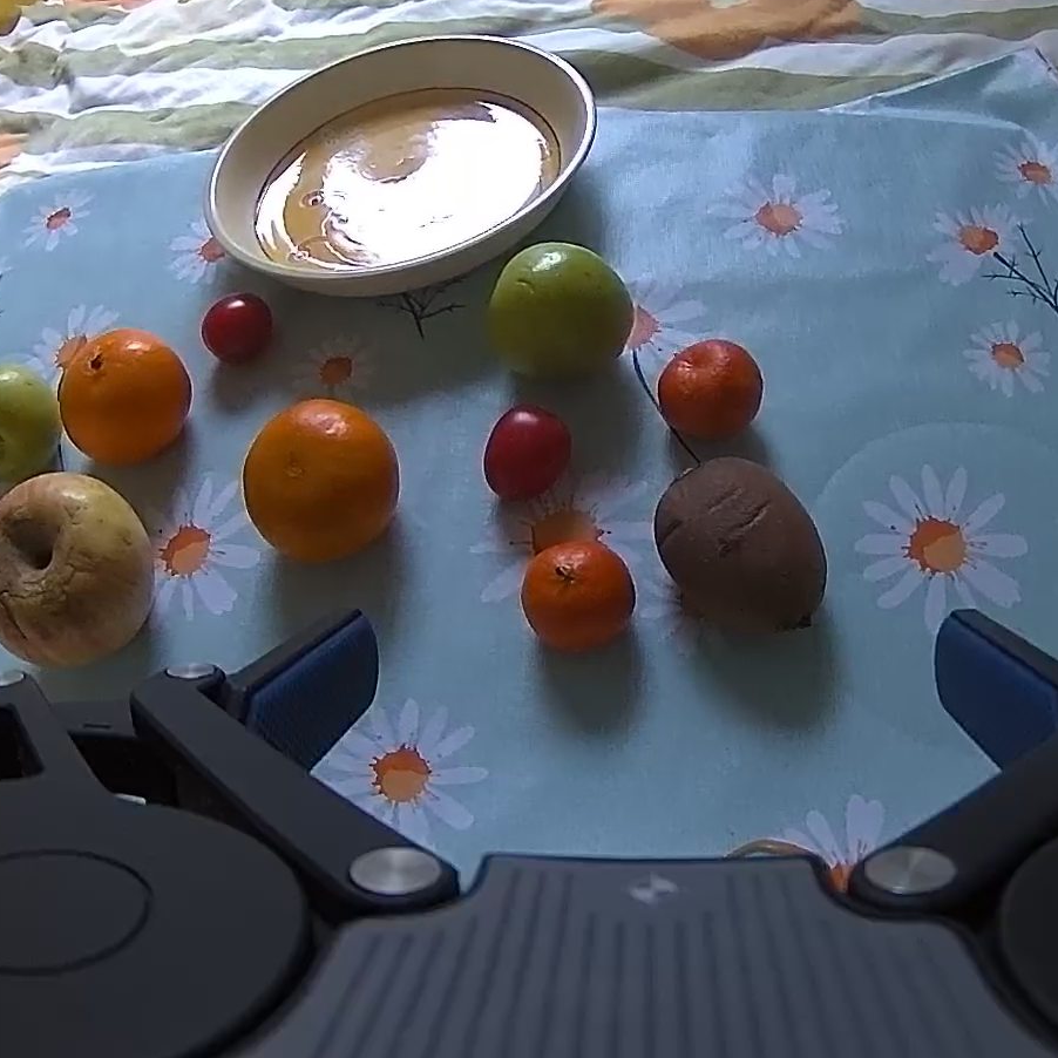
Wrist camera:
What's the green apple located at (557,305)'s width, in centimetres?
5 centimetres.
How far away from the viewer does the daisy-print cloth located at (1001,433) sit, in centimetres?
33 centimetres.
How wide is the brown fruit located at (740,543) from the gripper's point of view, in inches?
2 inches.
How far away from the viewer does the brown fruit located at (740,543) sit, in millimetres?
270 millimetres.
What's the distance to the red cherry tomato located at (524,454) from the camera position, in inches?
12 inches.
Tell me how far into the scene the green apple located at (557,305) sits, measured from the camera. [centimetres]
32 centimetres.
